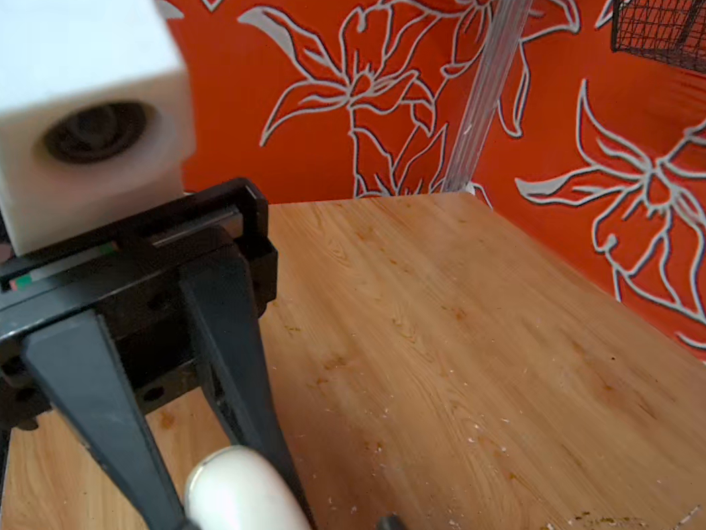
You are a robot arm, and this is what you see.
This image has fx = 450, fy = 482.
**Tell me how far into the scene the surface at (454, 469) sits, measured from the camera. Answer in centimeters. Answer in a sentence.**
The distance from the camera to the surface at (454, 469) is 37.9 cm.

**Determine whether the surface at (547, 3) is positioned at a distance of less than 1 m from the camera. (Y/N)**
Y

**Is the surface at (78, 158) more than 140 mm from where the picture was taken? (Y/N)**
N

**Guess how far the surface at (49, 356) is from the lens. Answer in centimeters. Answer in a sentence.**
Measured from the camera, the surface at (49, 356) is 10.3 cm away.

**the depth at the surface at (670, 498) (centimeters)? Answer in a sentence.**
From where the picture was taken, the surface at (670, 498) is about 40.8 cm away.

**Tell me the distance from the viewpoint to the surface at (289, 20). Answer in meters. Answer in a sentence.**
Looking through the camera, the surface at (289, 20) is about 0.632 m away.

